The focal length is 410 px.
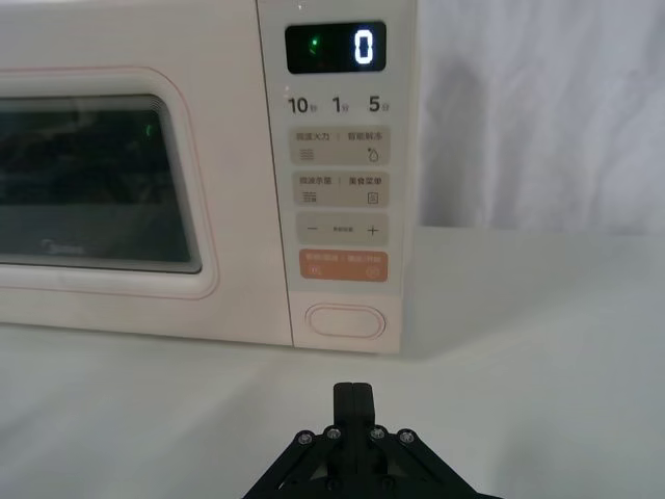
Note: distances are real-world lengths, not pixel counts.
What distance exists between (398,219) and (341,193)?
39 millimetres

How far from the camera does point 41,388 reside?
303mm

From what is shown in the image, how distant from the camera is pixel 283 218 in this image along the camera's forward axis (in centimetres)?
26.3

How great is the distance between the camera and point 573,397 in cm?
28.2

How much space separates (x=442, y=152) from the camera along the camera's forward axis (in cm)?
55.8

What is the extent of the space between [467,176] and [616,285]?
236 mm

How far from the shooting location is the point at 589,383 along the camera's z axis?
29.3 cm

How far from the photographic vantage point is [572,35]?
0.476m

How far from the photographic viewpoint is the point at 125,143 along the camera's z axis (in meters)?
0.261

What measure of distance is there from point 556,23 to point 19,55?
20.73 inches

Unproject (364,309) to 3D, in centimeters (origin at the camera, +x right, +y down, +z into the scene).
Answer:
(2.3, 4.0, 28.6)

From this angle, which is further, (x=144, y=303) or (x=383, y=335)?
(x=144, y=303)

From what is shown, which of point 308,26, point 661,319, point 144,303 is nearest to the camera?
point 308,26

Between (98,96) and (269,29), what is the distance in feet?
0.381

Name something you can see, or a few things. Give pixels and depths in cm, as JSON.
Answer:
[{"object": "orange key", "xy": [345, 266], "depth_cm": 27.2}]

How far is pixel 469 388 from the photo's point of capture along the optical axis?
0.962 ft

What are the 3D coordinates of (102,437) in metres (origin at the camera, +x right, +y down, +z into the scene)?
(-0.150, 0.121, 0.265)
